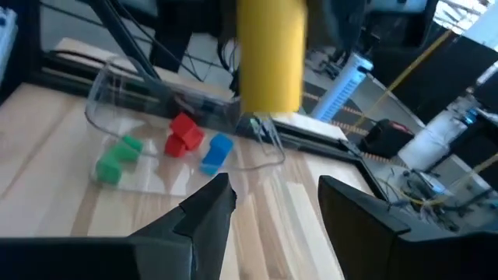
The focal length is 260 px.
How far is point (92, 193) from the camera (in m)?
0.306
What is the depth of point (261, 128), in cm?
53.3
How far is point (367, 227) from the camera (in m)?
0.069
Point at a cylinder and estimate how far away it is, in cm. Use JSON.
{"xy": [270, 19], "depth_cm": 9.9}
